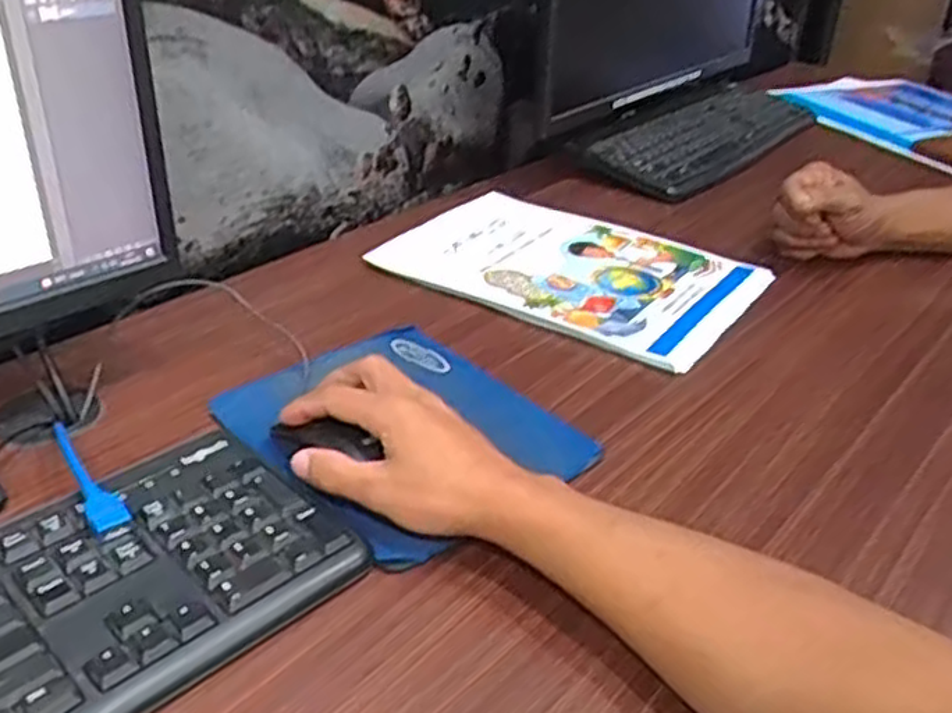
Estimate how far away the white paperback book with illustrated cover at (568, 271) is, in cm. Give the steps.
Endpoints: (363, 256), (773, 281)
Real size ~ 36.8 cm
Size in the image = sqrt((773 - 363)**2 + (281 - 256)**2) = 411 px
Focal length ~ 890 px
Distance from the camera = focal length * real size / size in the image = 890 * 36.8 / 411 = 79.7 cm
